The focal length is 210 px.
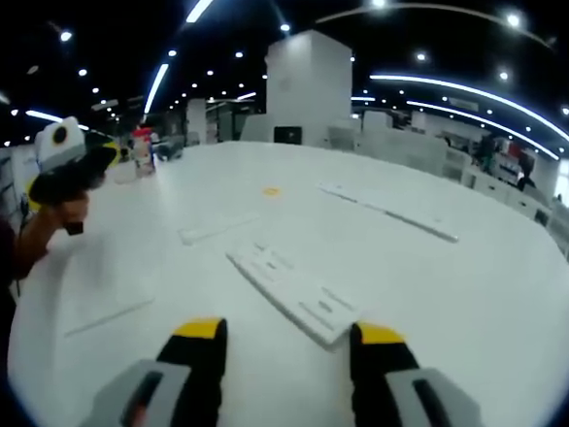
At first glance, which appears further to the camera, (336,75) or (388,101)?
(388,101)

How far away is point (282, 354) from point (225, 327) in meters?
0.04

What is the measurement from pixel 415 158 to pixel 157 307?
1.08 m

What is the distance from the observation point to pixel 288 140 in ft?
7.70

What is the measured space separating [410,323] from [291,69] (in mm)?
3197

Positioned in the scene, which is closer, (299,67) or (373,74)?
(299,67)

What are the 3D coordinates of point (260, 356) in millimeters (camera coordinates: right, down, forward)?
(-14, 83, 98)

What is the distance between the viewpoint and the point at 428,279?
14.6cm

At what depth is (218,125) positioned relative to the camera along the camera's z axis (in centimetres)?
479.6

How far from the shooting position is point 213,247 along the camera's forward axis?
199 millimetres

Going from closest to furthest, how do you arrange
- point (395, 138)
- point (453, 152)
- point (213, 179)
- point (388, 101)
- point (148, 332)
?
point (148, 332), point (213, 179), point (395, 138), point (453, 152), point (388, 101)

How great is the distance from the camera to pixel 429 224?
239mm

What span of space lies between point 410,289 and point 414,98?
540.8 centimetres

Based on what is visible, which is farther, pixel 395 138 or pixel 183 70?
pixel 183 70

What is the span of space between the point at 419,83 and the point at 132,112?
6.87 meters

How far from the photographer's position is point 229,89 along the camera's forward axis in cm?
446.9

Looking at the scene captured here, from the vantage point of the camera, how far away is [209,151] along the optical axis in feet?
3.05

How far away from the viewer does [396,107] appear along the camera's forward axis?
394.4 cm

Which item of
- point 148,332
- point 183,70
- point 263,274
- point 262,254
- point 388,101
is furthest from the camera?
point 388,101

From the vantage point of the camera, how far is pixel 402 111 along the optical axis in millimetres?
3902

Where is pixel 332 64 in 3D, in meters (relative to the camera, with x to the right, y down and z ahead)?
(0.709, -2.252, 2.408)

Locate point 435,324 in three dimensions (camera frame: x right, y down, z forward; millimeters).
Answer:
(111, 79, 102)

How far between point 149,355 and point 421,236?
0.30m
